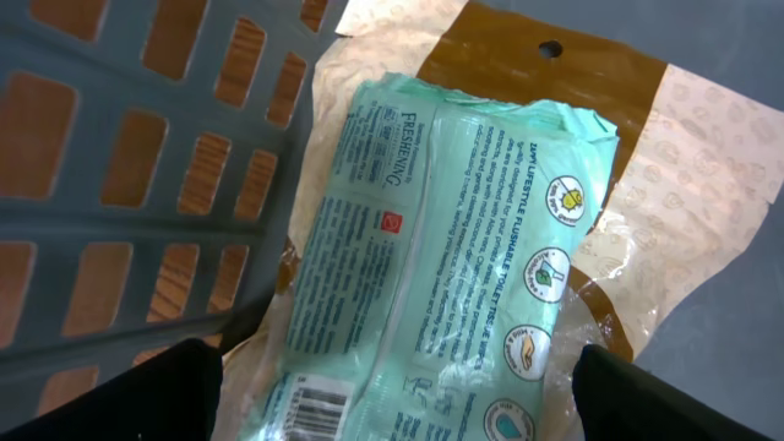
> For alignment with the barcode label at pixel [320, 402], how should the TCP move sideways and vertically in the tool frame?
0.7 inches left / 0.5 inches down.
